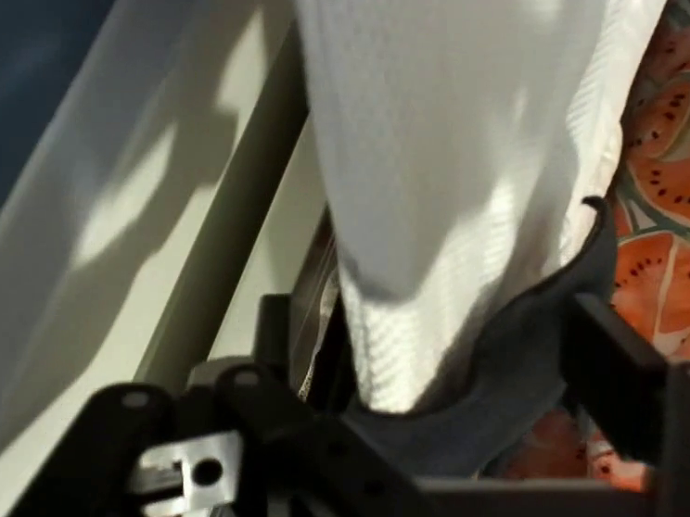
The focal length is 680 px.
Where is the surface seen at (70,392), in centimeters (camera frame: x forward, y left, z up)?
(13.3, 5.5, -2.7)

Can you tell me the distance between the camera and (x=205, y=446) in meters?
0.11

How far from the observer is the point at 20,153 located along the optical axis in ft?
0.34

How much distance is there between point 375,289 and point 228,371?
3.3 cm

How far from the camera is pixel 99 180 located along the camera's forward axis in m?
0.11

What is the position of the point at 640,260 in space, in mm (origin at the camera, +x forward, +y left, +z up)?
(509, -213, -2)

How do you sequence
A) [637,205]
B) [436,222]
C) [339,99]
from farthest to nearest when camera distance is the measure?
[637,205]
[436,222]
[339,99]

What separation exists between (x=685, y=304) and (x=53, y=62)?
0.47 m

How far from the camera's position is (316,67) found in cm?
10.4

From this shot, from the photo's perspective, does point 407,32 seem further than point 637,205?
No

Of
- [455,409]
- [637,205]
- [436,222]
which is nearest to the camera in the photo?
[436,222]

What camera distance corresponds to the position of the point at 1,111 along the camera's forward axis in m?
0.10

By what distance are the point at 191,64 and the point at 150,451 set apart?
7.2 cm

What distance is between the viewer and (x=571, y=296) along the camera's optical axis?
0.544 ft

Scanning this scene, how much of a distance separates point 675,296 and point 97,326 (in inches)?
17.76

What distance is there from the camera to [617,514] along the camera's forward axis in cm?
9.2

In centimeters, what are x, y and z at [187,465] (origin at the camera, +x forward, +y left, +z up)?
(11.4, 2.7, -3.5)

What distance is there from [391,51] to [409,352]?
66 millimetres

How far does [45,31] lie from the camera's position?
0.10 meters

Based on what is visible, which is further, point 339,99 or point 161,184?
point 161,184

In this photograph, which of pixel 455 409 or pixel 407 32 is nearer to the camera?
pixel 407 32

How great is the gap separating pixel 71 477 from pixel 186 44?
0.08 m

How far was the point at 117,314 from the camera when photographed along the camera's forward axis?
0.14 meters
